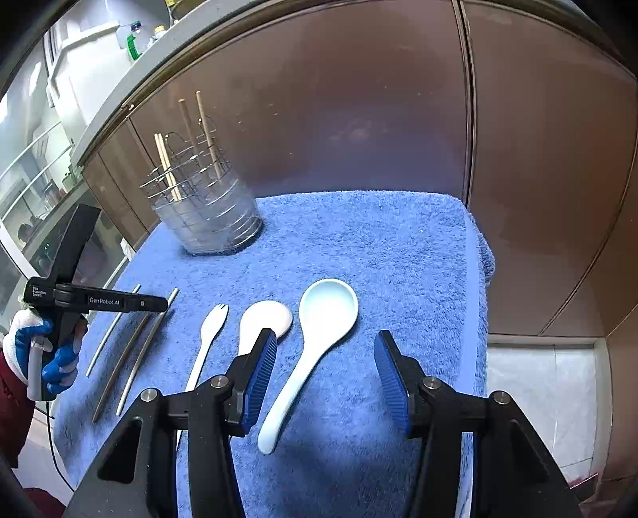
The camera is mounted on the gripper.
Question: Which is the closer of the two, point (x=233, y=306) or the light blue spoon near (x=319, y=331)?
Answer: The light blue spoon near (x=319, y=331)

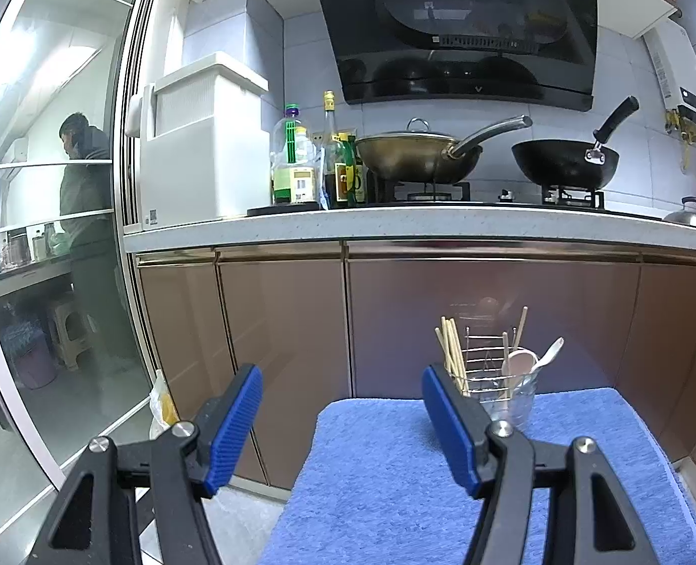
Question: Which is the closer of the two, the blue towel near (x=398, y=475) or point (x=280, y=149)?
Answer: The blue towel near (x=398, y=475)

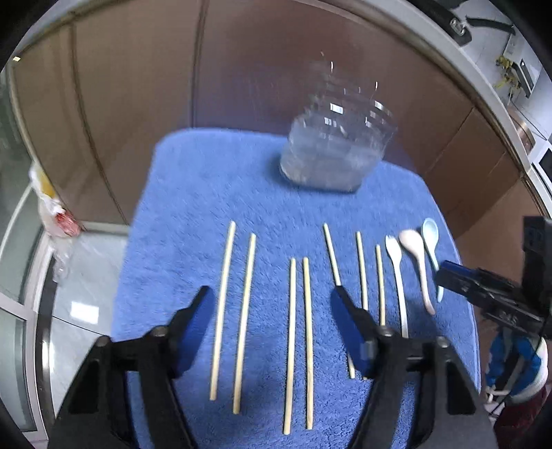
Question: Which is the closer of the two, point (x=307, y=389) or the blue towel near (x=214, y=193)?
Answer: Point (x=307, y=389)

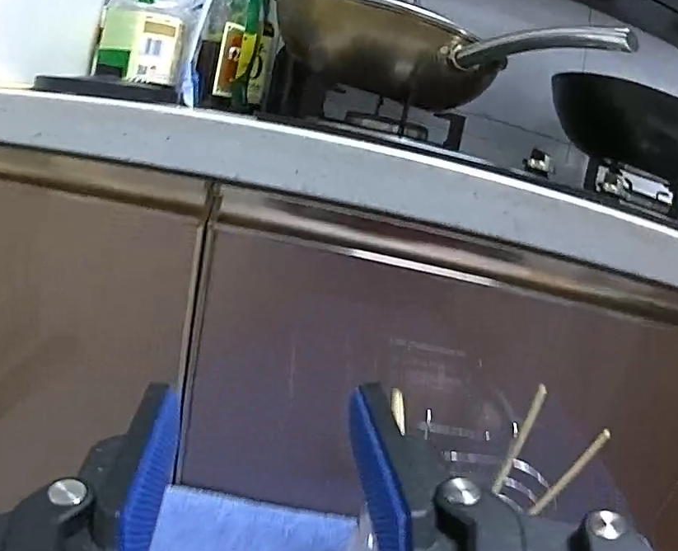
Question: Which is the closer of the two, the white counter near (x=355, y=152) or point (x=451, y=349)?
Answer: The white counter near (x=355, y=152)

